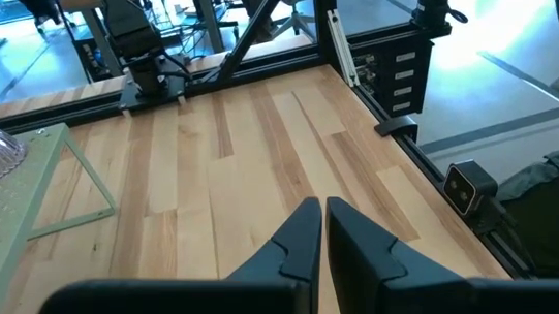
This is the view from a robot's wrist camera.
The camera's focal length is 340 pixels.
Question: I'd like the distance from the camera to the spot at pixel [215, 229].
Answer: 43.2 centimetres

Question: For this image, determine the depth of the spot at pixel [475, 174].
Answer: 35.1 centimetres

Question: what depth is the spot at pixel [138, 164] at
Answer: 56.9 centimetres

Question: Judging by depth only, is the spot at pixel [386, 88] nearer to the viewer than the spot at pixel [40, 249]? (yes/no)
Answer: no

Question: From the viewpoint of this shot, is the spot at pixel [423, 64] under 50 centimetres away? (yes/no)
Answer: no

